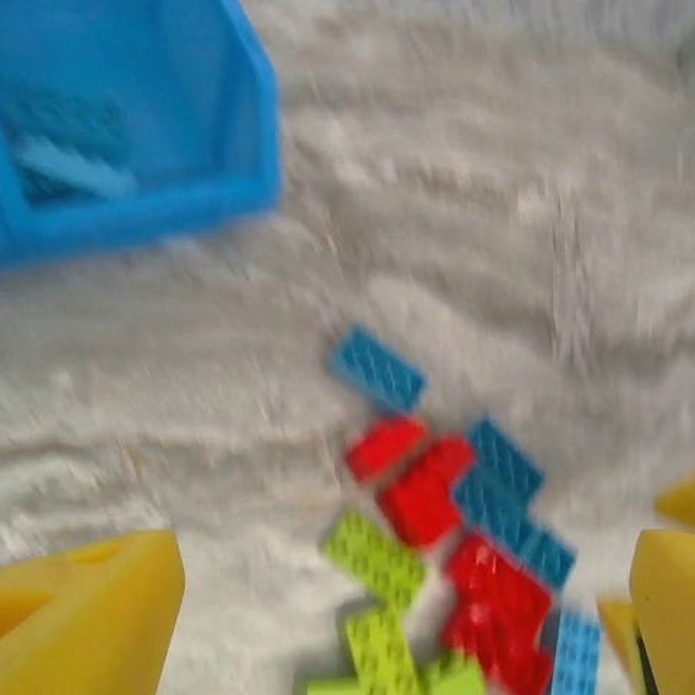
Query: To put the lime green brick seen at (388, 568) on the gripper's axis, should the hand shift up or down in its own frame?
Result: down
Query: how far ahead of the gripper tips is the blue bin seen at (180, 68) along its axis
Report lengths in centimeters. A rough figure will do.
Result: about 39 centimeters
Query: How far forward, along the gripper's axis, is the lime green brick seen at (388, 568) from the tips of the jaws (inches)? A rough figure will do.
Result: about 7 inches
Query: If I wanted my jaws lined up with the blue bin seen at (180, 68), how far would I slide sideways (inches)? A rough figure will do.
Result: left by 7 inches
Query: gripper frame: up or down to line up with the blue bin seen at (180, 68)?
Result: up
